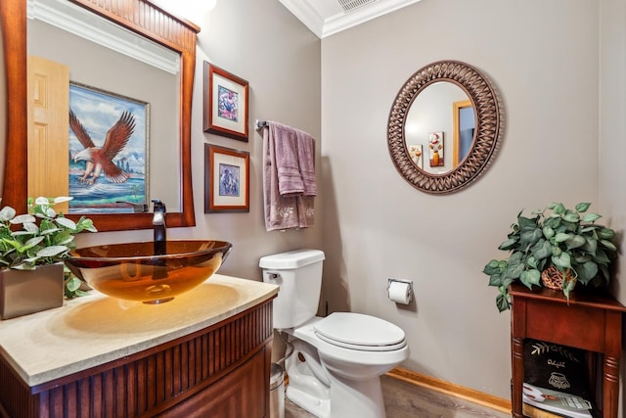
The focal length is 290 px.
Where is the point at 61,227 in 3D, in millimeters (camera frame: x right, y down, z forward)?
(-709, 52, 818)

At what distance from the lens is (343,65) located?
7.00 ft

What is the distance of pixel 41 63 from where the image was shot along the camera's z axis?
881mm

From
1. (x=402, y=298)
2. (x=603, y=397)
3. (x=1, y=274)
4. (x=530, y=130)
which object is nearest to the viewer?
(x=1, y=274)

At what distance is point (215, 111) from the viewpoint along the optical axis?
139 cm

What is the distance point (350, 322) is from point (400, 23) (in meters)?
1.89

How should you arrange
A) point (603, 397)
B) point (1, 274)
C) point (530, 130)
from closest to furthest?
1. point (1, 274)
2. point (603, 397)
3. point (530, 130)

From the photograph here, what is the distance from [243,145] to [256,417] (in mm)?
1210

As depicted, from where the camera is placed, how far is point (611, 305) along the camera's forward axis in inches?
39.9

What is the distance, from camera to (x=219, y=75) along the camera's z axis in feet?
4.64

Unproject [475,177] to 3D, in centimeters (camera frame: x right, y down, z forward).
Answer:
(93, -18, 165)

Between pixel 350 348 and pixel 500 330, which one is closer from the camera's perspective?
pixel 350 348

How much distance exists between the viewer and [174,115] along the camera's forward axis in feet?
4.02

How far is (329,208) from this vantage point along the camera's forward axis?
2.21 m

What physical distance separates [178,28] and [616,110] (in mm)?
1826

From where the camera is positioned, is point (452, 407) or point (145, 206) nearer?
point (145, 206)

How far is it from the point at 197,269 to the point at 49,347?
0.30m

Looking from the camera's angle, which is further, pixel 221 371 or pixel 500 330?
pixel 500 330

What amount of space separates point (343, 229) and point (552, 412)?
4.57ft

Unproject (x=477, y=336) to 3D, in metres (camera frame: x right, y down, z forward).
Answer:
(0.94, 0.73, 1.66)

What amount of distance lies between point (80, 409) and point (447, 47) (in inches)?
85.2

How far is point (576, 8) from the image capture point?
55.8 inches

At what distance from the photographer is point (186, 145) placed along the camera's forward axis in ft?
4.11
